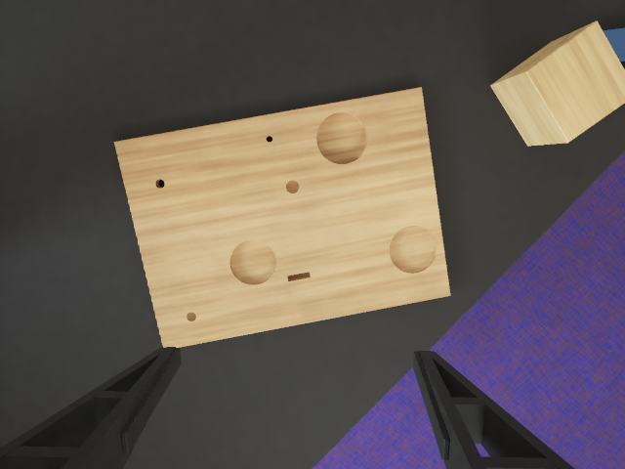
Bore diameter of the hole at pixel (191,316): 0.7 centimeters
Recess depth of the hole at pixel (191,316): 0.4 centimeters
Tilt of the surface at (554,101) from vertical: 90°
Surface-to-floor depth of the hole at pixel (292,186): 0.4 centimeters
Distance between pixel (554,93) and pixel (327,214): 16.5 centimeters
